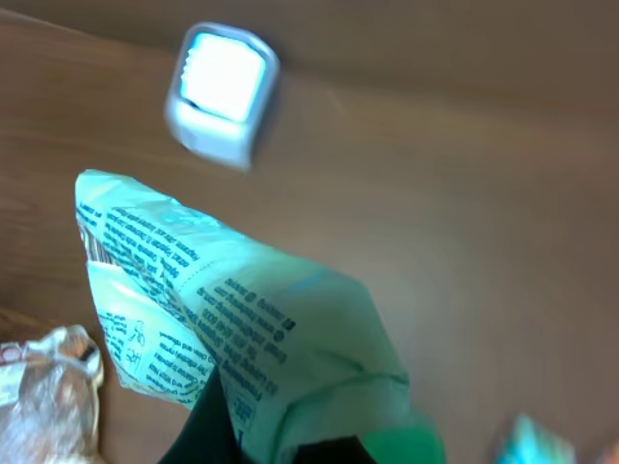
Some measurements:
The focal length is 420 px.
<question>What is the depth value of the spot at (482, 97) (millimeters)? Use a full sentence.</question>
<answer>The spot at (482, 97) has a depth from the camera of 496 mm.</answer>
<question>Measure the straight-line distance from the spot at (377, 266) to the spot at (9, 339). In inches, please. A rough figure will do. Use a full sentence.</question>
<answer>The Euclidean distance from the spot at (377, 266) to the spot at (9, 339) measures 16 in.</answer>
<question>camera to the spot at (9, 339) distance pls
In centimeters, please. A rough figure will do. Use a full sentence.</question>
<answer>Measured from the camera, the spot at (9, 339) is 44 cm away.</answer>
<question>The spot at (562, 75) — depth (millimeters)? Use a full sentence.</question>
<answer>From the viewpoint of this photo, the spot at (562, 75) is 438 mm away.</answer>
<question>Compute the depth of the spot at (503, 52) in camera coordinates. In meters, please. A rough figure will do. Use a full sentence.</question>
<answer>Along the camera's viewing axis, the spot at (503, 52) is 0.43 m out.</answer>
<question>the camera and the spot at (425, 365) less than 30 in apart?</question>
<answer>Yes.</answer>
